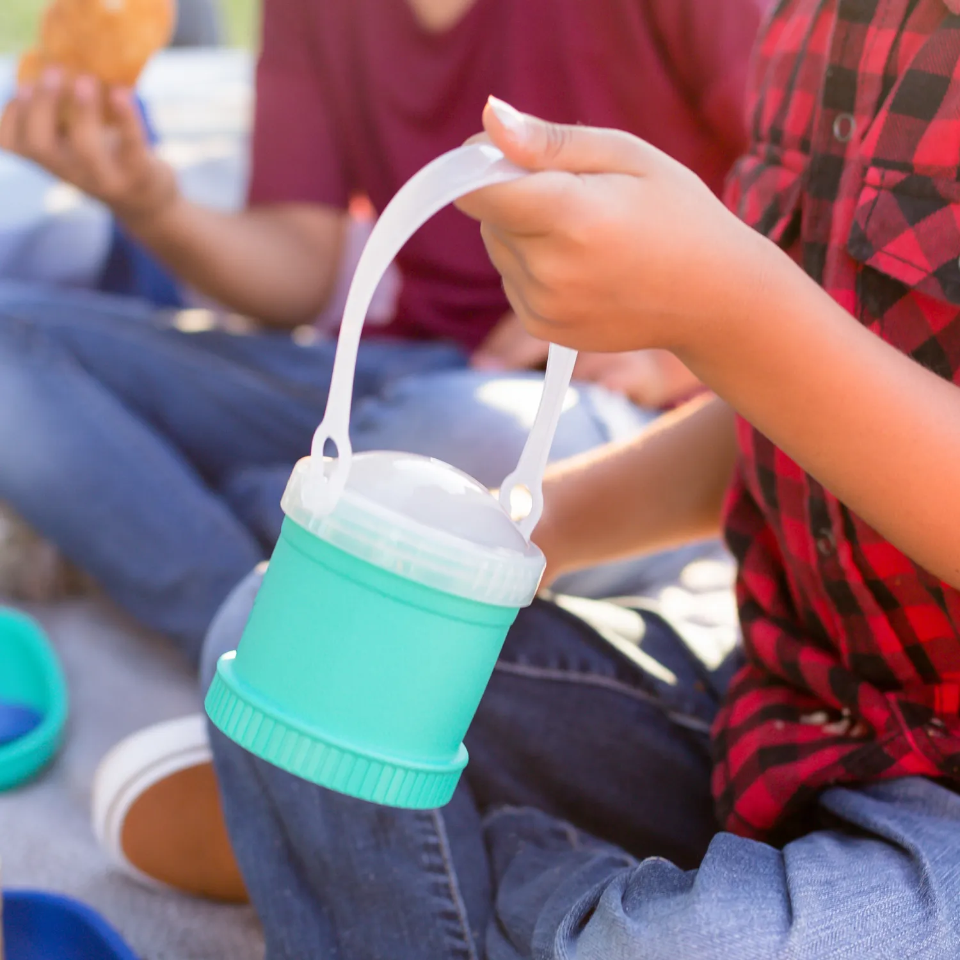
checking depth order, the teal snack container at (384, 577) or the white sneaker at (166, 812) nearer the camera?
The teal snack container.

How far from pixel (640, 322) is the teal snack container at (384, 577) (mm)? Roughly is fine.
Best guess: 112 millimetres.

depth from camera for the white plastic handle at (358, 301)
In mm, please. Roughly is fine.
It's about 525 millimetres away.

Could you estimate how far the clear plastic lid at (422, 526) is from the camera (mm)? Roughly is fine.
I'd say 537 millimetres.

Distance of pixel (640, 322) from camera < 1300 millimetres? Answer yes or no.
Yes

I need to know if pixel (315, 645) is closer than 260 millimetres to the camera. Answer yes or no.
No

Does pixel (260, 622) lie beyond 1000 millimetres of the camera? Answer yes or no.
No

